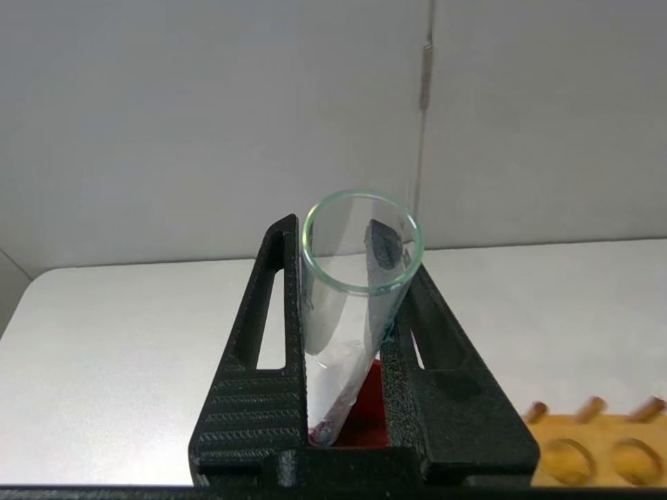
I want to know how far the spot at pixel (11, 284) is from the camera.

approximately 475 mm

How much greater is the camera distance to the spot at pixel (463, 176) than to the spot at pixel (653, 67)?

approximately 64 mm

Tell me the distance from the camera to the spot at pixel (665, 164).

approximately 350 mm

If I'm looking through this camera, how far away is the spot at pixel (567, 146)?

approximately 337 mm

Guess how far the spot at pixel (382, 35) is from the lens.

approximately 274 mm

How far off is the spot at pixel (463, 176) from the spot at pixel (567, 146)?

approximately 73 mm

